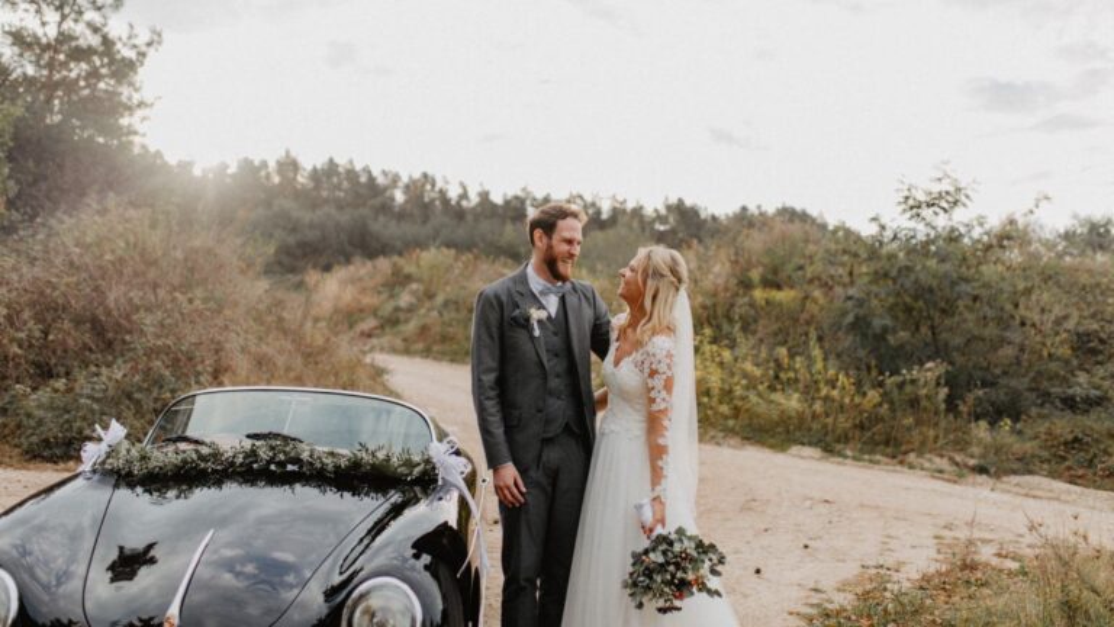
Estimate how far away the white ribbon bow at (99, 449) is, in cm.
392.1
